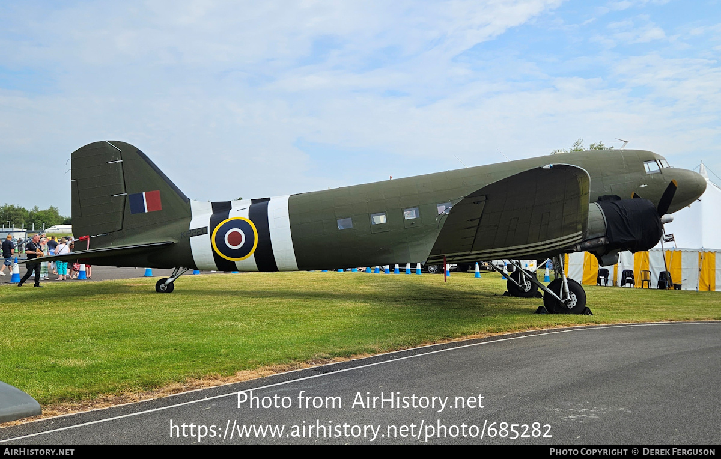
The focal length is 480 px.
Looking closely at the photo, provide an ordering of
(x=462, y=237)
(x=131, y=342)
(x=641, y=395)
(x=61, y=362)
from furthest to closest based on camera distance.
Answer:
(x=462, y=237) → (x=131, y=342) → (x=61, y=362) → (x=641, y=395)

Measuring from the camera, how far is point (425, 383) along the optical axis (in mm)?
5977

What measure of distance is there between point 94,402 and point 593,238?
34.6 ft

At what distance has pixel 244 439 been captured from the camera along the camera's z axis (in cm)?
422

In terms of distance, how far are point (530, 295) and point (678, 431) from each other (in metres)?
12.0

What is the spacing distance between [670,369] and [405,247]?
24.8 ft

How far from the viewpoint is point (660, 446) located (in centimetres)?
397

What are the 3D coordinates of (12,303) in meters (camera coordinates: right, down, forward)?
(-9.00, 1.92, 12.54)

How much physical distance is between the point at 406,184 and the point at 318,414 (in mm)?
9552

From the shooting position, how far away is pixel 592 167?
41.5 feet

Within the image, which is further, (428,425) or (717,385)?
(717,385)

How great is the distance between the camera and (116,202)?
14.4 meters

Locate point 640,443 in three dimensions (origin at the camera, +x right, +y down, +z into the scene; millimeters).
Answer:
(2337, 1786, 4043)

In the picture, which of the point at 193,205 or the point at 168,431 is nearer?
the point at 168,431

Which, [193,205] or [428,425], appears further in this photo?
[193,205]

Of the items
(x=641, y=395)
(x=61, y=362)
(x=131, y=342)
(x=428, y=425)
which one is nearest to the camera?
(x=428, y=425)

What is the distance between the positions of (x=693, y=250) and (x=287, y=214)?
17750mm

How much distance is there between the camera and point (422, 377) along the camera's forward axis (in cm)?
623

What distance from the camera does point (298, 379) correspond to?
6.25 metres

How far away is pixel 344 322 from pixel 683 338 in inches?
254

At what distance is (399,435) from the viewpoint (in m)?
4.27

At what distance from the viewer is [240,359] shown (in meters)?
7.15

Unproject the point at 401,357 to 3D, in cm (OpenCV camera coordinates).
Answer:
(62, 197, 747)
